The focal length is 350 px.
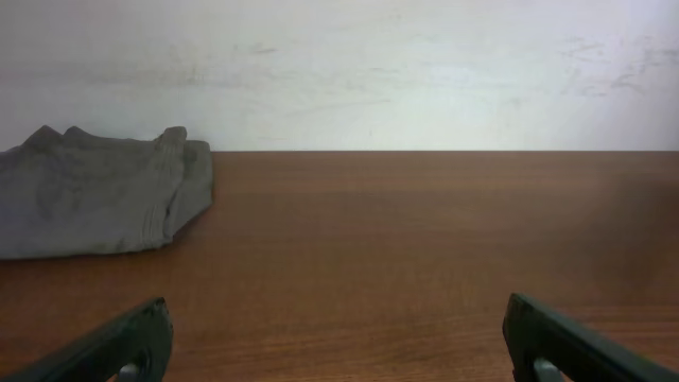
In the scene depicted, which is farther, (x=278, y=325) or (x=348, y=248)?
(x=348, y=248)

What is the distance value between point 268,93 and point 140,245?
321 mm

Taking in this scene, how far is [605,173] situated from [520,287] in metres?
0.414

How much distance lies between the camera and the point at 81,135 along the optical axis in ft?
1.672

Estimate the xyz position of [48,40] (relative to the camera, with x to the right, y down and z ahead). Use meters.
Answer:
(-0.427, -0.221, 0.499)

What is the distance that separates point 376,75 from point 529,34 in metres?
0.267

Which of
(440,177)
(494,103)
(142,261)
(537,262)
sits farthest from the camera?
(494,103)

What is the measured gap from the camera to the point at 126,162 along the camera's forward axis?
476mm

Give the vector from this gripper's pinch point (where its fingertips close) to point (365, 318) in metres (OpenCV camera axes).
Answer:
(0.024, 0.081, 0.215)

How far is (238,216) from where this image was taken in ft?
1.440

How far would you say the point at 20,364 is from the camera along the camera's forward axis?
0.257 m

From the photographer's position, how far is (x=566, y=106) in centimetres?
64.6

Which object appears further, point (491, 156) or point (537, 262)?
point (491, 156)

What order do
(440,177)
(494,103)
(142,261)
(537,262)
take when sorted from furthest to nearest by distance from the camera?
1. (494,103)
2. (440,177)
3. (537,262)
4. (142,261)

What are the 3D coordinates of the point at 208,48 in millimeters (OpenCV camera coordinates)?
(-203, -222, 529)

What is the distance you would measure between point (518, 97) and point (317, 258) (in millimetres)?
494

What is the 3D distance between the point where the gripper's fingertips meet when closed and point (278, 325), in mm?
227

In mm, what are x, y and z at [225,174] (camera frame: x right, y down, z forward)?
(-179, -27, 538)

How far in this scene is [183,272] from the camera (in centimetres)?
34.9

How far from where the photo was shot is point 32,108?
540 mm

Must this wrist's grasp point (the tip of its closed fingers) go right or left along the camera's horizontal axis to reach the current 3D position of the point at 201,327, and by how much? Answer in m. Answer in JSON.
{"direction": "left", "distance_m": 0.118}

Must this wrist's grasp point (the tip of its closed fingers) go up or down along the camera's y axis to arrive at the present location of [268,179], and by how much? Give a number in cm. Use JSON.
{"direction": "up", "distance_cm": 5.2}

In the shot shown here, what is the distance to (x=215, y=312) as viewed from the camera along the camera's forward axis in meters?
0.308

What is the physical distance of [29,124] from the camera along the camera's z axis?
55.1cm

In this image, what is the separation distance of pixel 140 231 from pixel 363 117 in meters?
0.395

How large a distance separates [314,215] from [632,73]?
0.651 m

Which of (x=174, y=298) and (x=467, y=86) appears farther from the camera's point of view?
(x=467, y=86)
